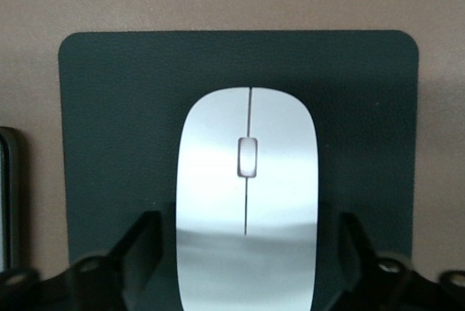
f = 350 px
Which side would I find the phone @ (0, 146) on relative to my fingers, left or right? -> left
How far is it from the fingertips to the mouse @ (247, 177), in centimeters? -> 4.1 centimeters
